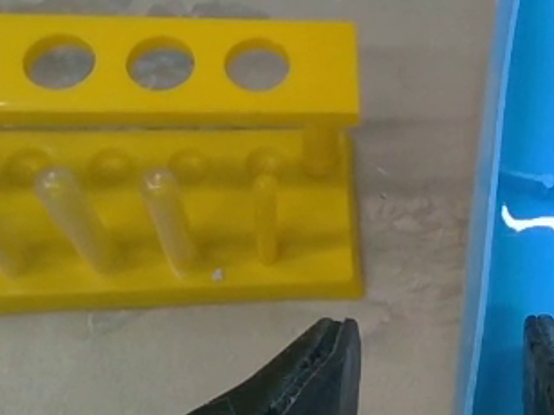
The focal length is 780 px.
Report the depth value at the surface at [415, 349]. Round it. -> 0.33 m or so.
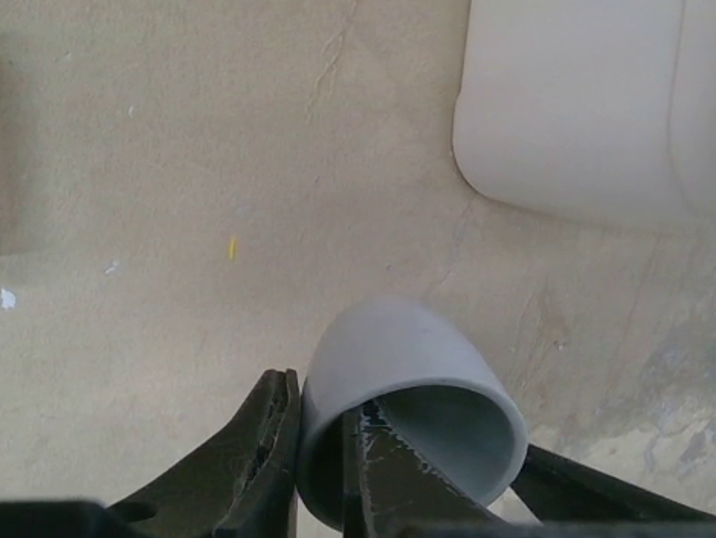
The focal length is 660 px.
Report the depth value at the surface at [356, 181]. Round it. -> 0.28 m or so.
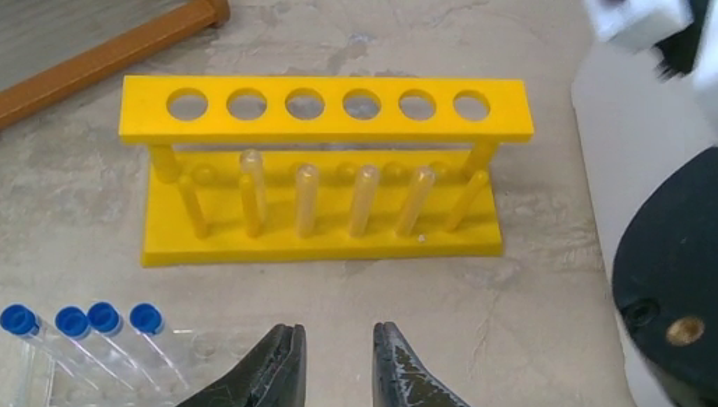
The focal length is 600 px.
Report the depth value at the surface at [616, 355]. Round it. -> 0.38 m or so.
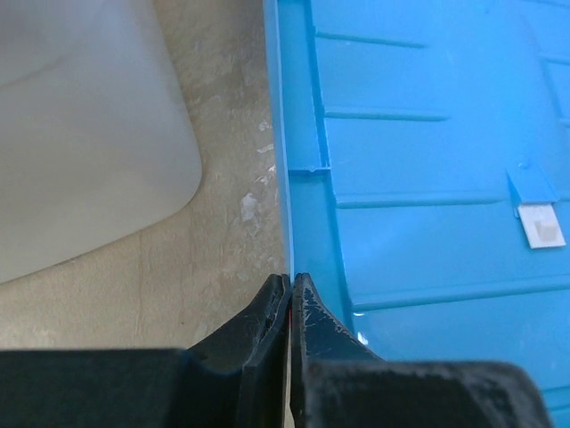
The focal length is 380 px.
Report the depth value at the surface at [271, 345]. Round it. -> 0.08 m or so.
